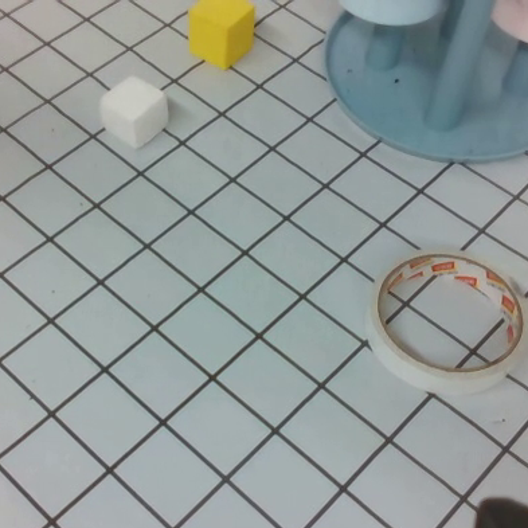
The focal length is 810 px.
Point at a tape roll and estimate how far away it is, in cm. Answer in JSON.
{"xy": [460, 268], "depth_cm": 50.7}
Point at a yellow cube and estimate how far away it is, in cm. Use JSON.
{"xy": [221, 23], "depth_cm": 58.7}
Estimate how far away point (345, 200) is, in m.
0.55
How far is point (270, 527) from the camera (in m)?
0.43
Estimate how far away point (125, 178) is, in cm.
55.4
